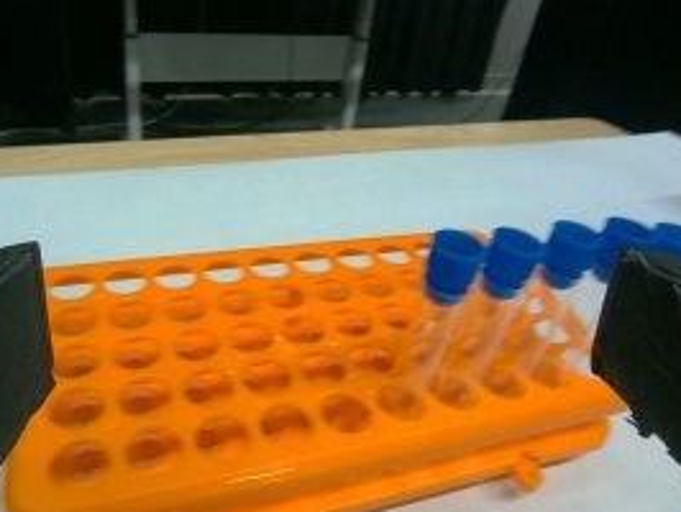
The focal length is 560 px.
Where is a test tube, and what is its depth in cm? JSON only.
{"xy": [515, 249], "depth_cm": 17.2}
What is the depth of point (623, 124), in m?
1.272
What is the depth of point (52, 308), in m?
0.231
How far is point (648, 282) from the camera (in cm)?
7.5
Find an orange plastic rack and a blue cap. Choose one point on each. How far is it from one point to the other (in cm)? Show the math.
Orange plastic rack: at (211, 441), depth ~ 18.9 cm
Blue cap: at (459, 252), depth ~ 17.0 cm
Offset in the image plane ~ 10.1 cm
Depth offset = 18.9 - 17.0 = 1.9 cm
Distance = sqrt(offset in the image plane**2 + depth offset**2) = sqrt(10.1**2 + 1.9**2) = 10.3 cm
